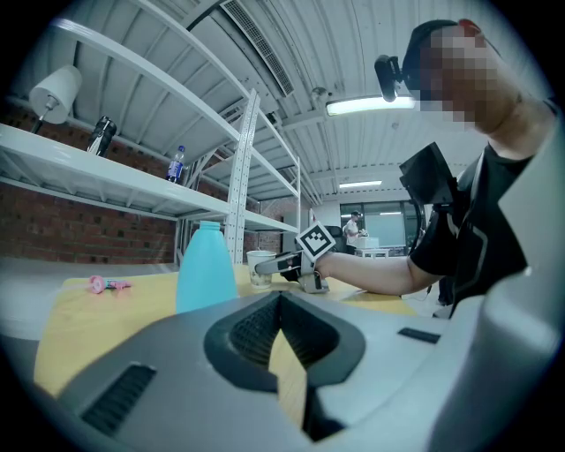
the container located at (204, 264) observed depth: 13 centimeters
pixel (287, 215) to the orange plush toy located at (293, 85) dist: not in view
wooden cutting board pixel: no wooden cutting board in this image
